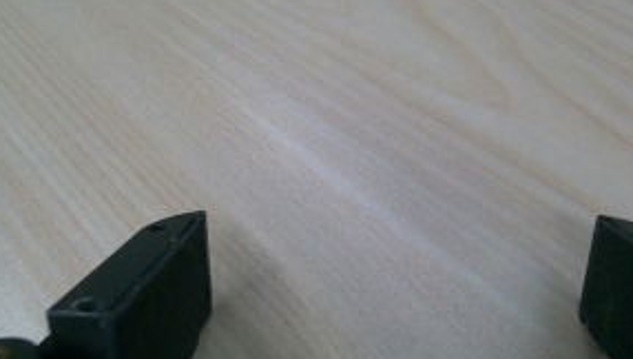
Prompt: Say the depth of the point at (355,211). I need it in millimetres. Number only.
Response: 115

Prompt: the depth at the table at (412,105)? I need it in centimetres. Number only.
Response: 13.1

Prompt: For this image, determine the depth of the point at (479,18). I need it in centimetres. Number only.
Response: 14.7

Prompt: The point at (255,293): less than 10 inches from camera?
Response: Yes

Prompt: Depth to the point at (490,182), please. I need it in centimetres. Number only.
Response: 11.7

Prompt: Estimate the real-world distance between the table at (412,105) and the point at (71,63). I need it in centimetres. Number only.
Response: 9.9

